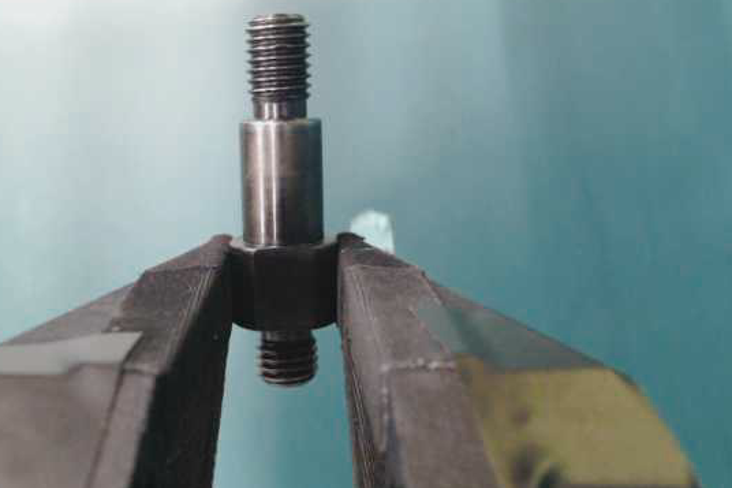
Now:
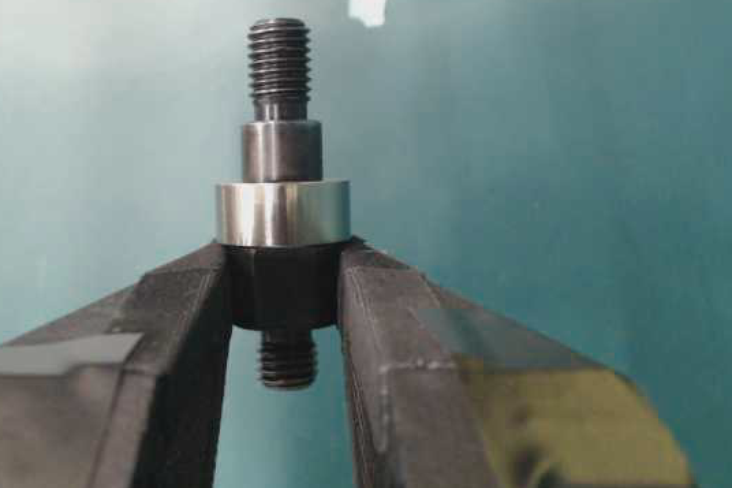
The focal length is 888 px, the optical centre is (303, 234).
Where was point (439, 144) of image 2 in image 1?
[404, 93]
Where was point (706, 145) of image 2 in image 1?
[658, 94]
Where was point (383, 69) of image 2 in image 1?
[351, 22]
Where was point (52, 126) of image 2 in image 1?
[32, 78]
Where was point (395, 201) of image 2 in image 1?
[361, 148]
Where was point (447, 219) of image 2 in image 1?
[411, 164]
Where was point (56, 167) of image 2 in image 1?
[36, 117]
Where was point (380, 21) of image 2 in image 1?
out of view
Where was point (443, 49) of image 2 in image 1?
[409, 4]
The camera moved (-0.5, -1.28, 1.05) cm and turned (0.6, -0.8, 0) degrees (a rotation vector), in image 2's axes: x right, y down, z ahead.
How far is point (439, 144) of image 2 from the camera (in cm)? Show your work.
Same point in image 1: (404, 93)
Lens distortion: small
Without the rotation = (404, 93) rotated by (-0.6, 0.8, 0) degrees = (416, 102)
Parallax in y = 102 - 144 = -42 px
Pixels from centre = 102 - 234 = -132 px
Depth = (focal length * move down - pixels from centre * move ahead) / parallax = (888 * (-1.28) - (-132) * 1.05) / (-42) = (-1136.64 - (-138.6)) / (-42) = -998.04 / (-42) = 23.8 cm
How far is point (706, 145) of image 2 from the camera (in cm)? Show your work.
Same point in image 1: (658, 94)
Lens distortion: small
Without the rotation = (658, 94) rotated by (-0.6, 0.8, 0) degrees = (672, 103)
Parallax in y = 103 - 145 = -42 px
Pixels from centre = 103 - 234 = -131 px
Depth = (focal length * move down - pixels from centre * move ahead) / parallax = (888 * (-1.28) - (-131) * 1.05) / (-42) = (-1136.64 - (-137.55)) / (-42) = -999.09 / (-42) = 23.8 cm
